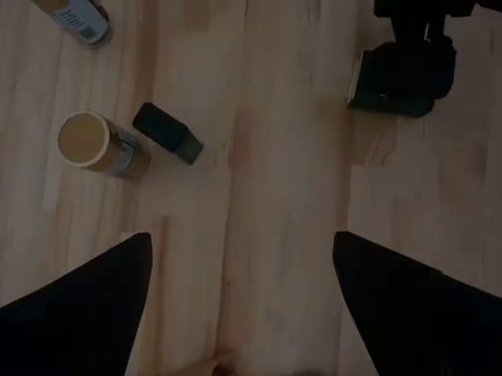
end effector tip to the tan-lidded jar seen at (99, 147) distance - 258 millimetres
